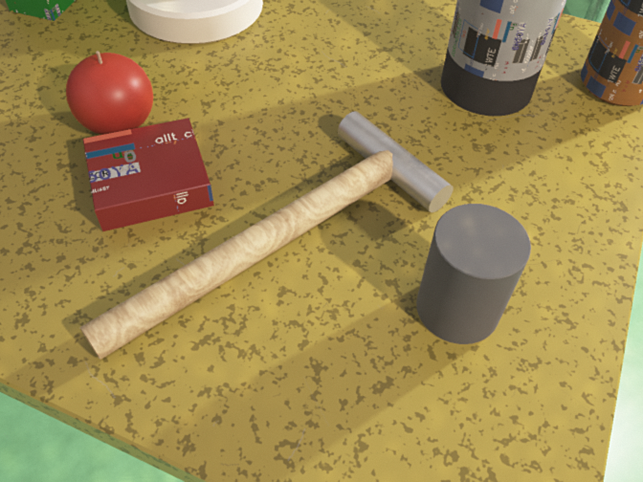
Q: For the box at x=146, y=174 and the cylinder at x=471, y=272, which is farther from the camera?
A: box
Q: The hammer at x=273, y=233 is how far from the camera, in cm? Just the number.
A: 45.7
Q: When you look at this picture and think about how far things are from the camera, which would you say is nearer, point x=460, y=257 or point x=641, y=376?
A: point x=460, y=257
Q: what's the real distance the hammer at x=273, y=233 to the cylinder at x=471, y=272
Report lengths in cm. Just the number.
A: 15.3
